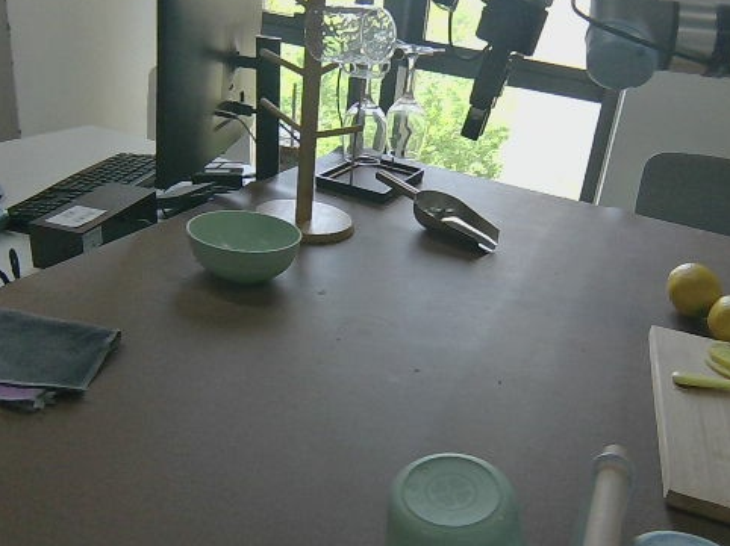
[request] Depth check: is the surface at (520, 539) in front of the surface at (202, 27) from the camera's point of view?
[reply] yep
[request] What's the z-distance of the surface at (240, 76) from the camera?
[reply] 1.285 metres
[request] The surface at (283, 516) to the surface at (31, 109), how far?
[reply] 2.244 metres
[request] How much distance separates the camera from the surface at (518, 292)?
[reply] 0.916 metres
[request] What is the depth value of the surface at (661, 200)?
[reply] 1.861 metres
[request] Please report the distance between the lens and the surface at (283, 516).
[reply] 0.506 metres
